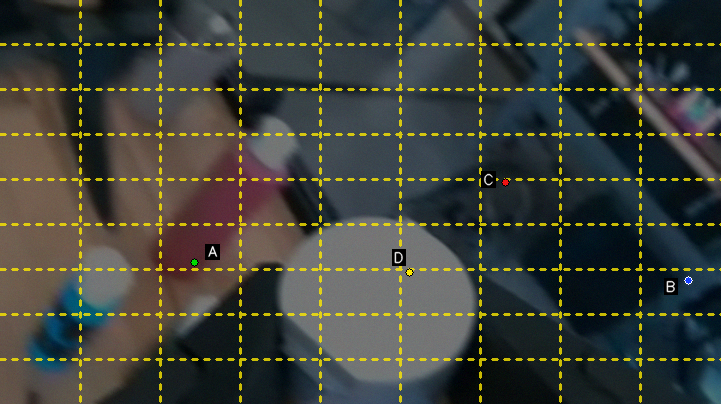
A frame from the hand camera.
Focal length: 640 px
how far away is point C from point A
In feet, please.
5.5 ft
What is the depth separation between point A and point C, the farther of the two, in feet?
5.2 ft
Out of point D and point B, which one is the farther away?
point B
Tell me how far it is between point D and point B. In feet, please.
9.6 ft
